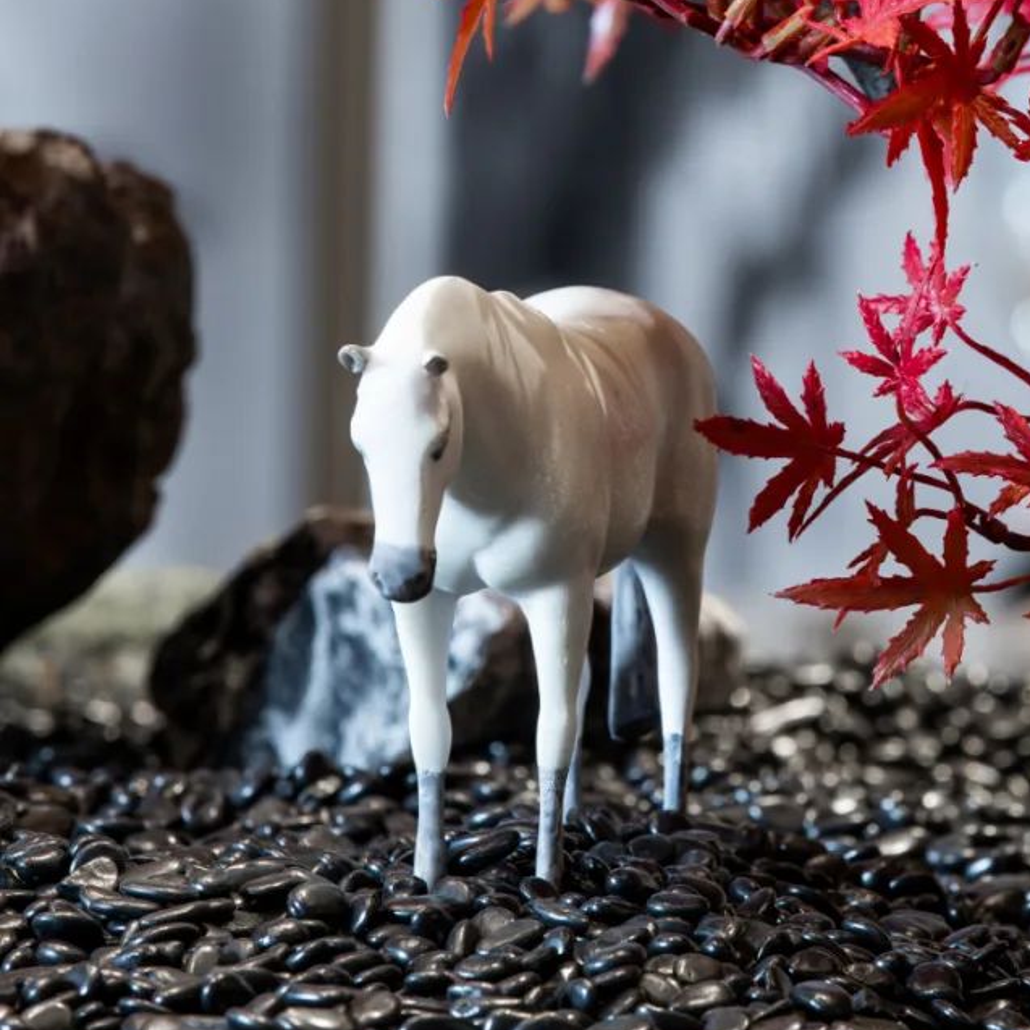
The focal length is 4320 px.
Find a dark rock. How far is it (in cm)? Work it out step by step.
Pixel: (350, 665)
Opposite edges: (156, 665), (742, 658)
Size in pixels = √((742 - 156)² + (665 - 658)²) = 586 px
True size ≈ 10.8 cm
Depth = focal length × true size / size in pixels = 4320 × 10.8 / 586 = 79.6 cm
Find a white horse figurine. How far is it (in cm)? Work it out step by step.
Pixel: (536, 505)
Opposite edges: (524, 301), (557, 882)
Size in pixels = √((557 - 524)² + (882 - 301)²) = 582 px
True size ≈ 8.6 cm
Depth = focal length × true size / size in pixels = 4320 × 8.6 / 582 = 63.8 cm
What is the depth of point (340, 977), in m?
0.611
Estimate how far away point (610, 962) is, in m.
0.613
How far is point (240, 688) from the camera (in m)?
0.805
